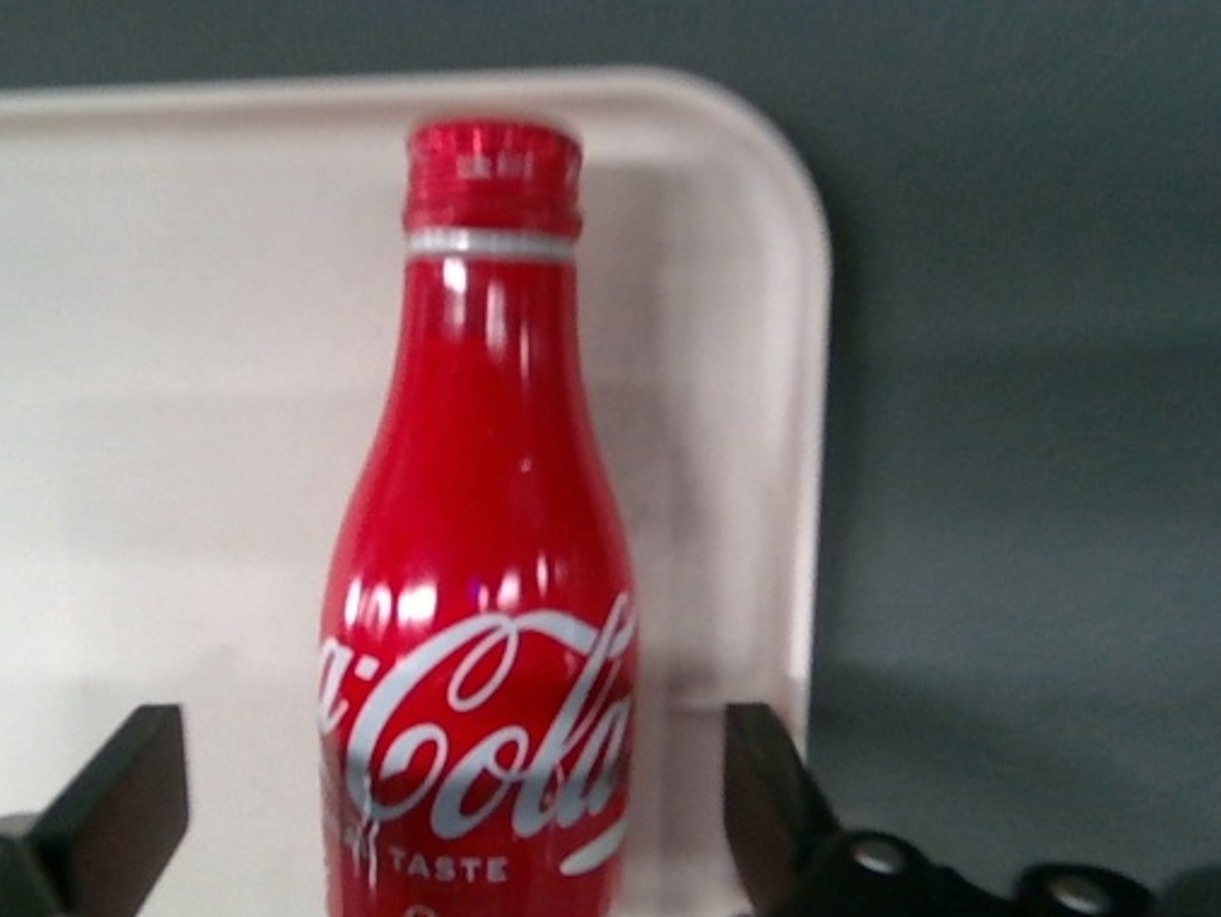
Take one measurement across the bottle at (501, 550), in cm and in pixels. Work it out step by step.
Real size ≈ 5.0 cm
Edges: (336, 550), (623, 550)
Apparent size = 623 - 336 = 287 px
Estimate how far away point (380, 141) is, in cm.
19.8
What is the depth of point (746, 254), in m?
0.184
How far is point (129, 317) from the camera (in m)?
0.212
